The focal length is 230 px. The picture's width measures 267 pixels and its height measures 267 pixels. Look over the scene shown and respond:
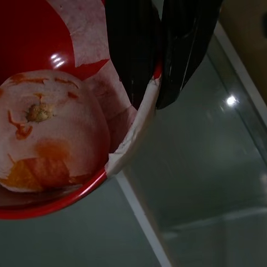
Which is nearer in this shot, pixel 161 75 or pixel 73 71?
pixel 161 75

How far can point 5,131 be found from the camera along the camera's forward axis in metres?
0.098

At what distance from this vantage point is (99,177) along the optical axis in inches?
3.29

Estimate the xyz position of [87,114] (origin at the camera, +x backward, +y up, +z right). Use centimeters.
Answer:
(-10.4, 0.9, -2.1)

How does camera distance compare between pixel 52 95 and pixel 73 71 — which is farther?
pixel 73 71

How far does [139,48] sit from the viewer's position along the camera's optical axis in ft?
0.219

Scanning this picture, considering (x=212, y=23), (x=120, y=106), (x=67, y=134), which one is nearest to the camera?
(x=212, y=23)

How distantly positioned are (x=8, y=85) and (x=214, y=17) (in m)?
0.097

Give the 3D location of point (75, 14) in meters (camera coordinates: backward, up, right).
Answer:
(-0.140, 0.075, -0.037)

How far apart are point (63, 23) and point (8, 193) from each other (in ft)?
0.355

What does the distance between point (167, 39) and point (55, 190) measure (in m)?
0.082

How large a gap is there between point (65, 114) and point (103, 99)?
0.134 feet

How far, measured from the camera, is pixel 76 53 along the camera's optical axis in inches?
5.85

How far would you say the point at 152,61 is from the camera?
2.76 inches

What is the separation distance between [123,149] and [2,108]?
64mm

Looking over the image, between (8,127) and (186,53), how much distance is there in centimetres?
8.1

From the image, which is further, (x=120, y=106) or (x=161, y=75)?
(x=120, y=106)

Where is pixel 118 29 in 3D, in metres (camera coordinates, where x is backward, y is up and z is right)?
(-0.065, 0.030, -0.004)

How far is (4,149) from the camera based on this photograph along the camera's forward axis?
9.7 cm

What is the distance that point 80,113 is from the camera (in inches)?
4.02

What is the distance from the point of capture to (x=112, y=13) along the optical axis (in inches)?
2.42

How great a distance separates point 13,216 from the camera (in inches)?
3.61

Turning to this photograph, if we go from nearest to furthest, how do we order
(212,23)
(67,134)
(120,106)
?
(212,23), (67,134), (120,106)
